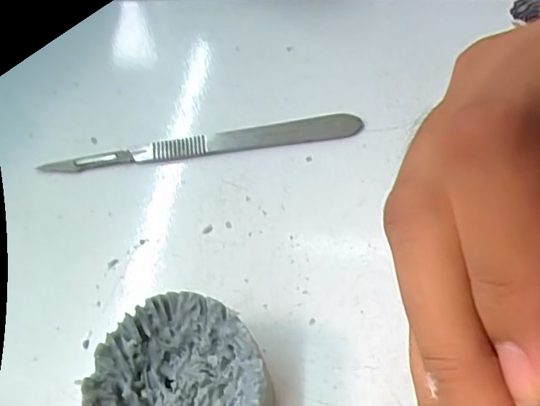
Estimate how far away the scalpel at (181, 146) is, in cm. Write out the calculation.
Edge pixels: (36, 169), (362, 121)
Physical size ~ 14.3 cm
Size in the image = sqrt((362 - 36)**2 + (169 - 121)**2) = 330 px
Focal length ~ 540 px
Depth = focal length * physical size / size in the image = 540 * 14.3 / 330 = 23.4 cm
